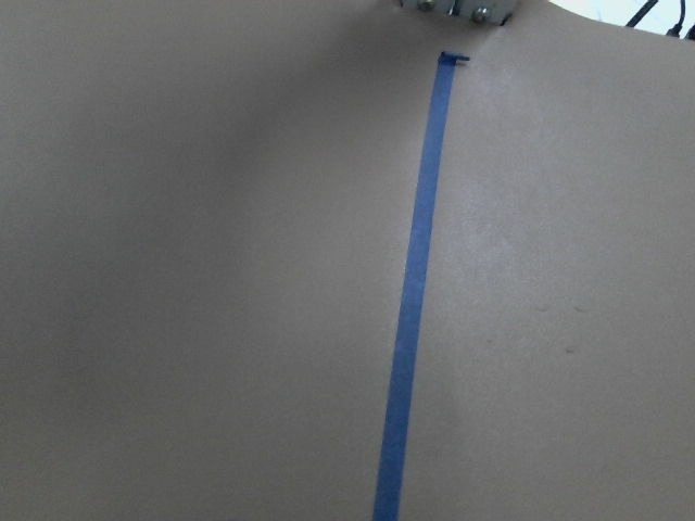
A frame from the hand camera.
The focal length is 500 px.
I'd like the distance from the camera to point (428,464). In cm, please. 20.4 cm
Which is the closer of the two, point (224,458) or point (606,220)? Point (224,458)
Estimate, in the real 3D scene, the distance from point (464,305) to point (119,73). In cm, please. 21.3 cm
I'm trying to tell which is farther from the camera, point (34,372) or point (119,73). Point (119,73)
Guess how far point (61,274) is from the lens. In cm, please. 21.9 cm
Next, the distance between point (428,464) and point (224,458). In cm, please. 8.2 cm
Quick one: depth of point (464,305)? In cm, please. 23.2 cm
